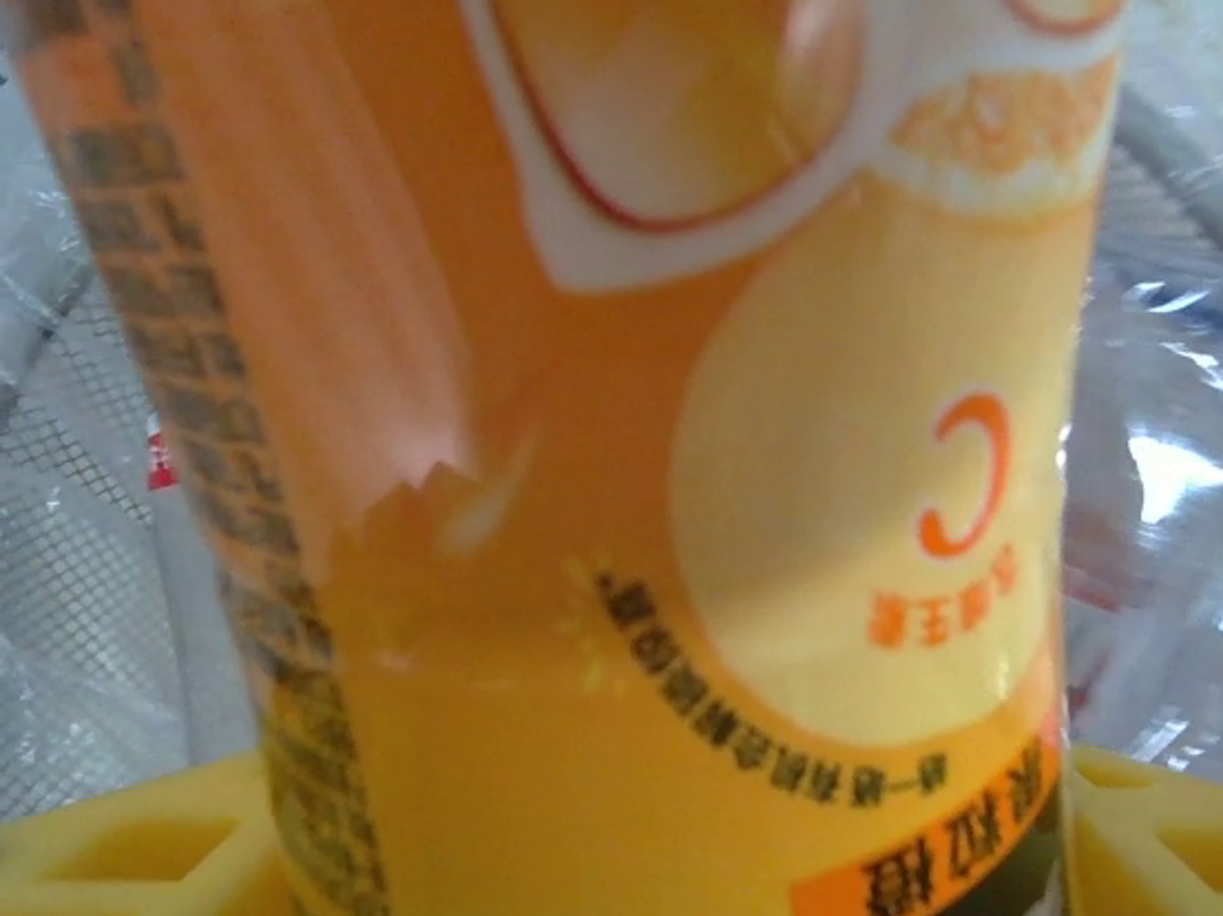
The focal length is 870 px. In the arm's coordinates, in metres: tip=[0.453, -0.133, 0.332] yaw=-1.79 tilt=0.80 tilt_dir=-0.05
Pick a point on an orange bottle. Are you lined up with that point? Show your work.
Orange bottle: pixel (591, 277)
Where the gripper would land, going straight down: (700, 769)
Gap right in the picture: about 0.003 m
Gap up in the picture: about 0.026 m
Picture right, in the arm's axes = (cos(yaw), sin(yaw)) = (cos(-1.79), sin(-1.79)) = (-0.217, -0.976)
Picture up, in the arm's axes = (-sin(yaw), cos(yaw)) = (0.976, -0.217)
Move = gap right * picture right + gap up * picture up = 0.003 * (-0.217, -0.976) + 0.026 * (0.976, -0.217) = (0.025, -0.009) m
New position = tip + move = (0.453, -0.133) + (0.025, -0.009) = (0.478, -0.142) m
Length of the move = sqrt(0.025^2 + (-0.009)^2) = 0.027 m
Lined up (within 0.02 m)? 0.027 >= 0.02, so no
